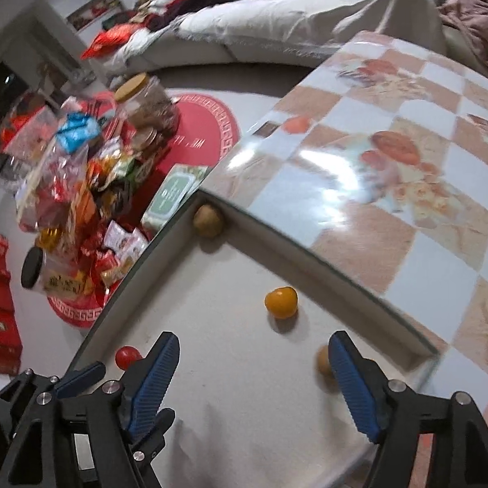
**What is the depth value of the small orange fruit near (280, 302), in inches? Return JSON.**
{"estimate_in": 6.3}

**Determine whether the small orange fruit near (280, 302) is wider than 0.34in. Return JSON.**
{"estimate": true}

